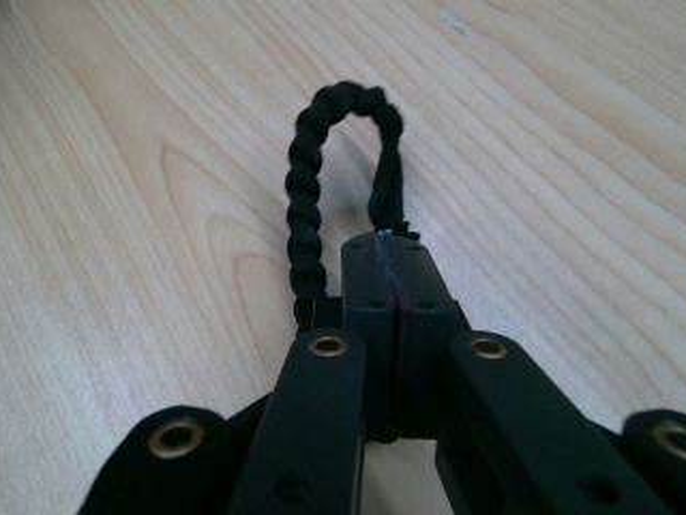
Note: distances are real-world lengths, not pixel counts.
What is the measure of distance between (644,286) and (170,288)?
11.9cm

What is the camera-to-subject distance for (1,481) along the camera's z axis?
0.320 ft

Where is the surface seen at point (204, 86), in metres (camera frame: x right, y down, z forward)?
(-0.045, -0.056, 0.153)

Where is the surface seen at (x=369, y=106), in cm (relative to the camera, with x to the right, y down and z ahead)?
(0.6, -3.3, 10.3)

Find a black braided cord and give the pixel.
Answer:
(309, 162)

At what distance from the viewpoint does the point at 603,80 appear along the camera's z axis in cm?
15.1

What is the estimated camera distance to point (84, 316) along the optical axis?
11.5 cm

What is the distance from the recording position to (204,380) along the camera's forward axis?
0.107m

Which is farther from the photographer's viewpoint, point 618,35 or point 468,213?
point 618,35

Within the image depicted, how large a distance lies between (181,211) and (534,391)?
4.03 inches

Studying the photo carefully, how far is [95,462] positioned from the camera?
0.099 m

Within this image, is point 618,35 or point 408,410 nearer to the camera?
point 408,410

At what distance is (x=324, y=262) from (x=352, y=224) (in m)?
0.017

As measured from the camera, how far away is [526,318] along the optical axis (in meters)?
0.113

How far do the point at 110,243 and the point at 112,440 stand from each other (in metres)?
0.051

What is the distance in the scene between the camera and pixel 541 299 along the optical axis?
0.377ft

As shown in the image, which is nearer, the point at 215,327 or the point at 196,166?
the point at 215,327

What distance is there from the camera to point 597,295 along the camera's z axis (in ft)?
0.378
